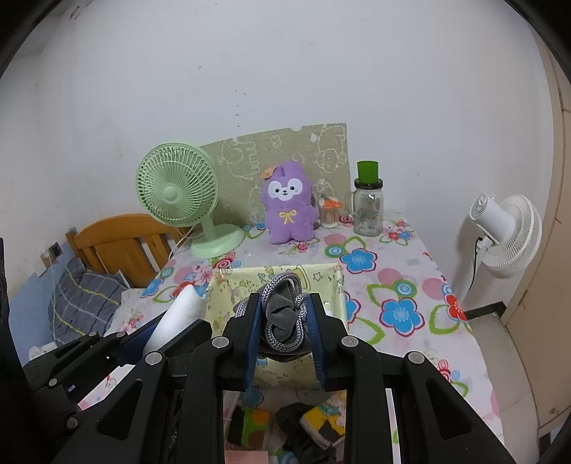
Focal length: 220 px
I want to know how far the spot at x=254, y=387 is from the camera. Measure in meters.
about 0.261 meters
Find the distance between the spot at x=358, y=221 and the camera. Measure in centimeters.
about 53.3 centimeters
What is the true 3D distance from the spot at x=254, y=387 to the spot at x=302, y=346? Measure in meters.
about 0.209 meters
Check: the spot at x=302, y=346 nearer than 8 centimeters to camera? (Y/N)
N
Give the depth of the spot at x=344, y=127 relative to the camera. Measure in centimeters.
about 53.5 centimeters
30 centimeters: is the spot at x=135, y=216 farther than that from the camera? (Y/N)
Y
